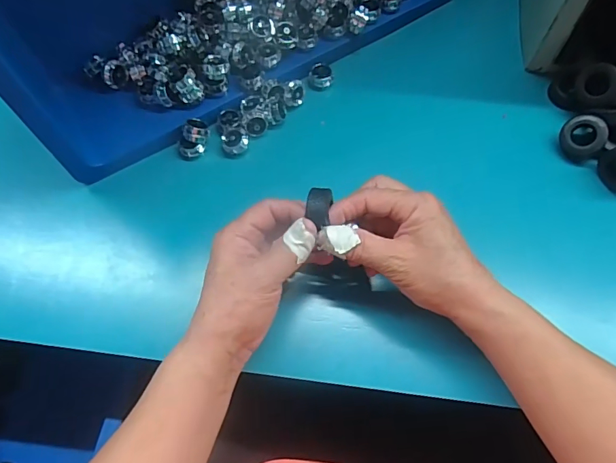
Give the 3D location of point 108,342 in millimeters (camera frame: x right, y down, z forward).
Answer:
(-155, 87, 346)

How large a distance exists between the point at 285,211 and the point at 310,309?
0.087 meters

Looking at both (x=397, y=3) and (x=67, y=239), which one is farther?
(x=397, y=3)

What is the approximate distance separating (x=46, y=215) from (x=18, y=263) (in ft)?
0.157

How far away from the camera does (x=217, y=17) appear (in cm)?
44.5

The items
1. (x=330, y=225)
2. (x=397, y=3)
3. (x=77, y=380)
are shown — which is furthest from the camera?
(x=77, y=380)

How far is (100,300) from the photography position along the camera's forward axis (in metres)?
0.358

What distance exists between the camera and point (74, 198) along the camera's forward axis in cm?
40.5

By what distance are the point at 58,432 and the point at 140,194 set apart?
35.4 centimetres

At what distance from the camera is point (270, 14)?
1.454 ft

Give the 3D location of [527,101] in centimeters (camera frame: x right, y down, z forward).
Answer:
(22.3, -13.2, 45.2)

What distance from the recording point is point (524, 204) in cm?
40.7

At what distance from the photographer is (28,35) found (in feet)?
1.315

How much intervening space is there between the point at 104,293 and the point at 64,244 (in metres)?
0.064

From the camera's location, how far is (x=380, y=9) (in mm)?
479

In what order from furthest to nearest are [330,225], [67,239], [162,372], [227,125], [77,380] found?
[77,380], [227,125], [67,239], [330,225], [162,372]

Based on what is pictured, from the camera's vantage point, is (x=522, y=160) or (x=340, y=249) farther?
(x=522, y=160)

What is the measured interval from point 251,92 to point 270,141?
51mm

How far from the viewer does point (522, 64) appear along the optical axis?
19.07 inches

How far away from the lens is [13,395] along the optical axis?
1.814 feet

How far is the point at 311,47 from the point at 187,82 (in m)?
0.132

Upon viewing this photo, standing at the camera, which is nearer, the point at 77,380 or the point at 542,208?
the point at 542,208

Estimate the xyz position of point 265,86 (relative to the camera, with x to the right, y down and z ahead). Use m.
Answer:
(-0.042, -0.142, 0.436)
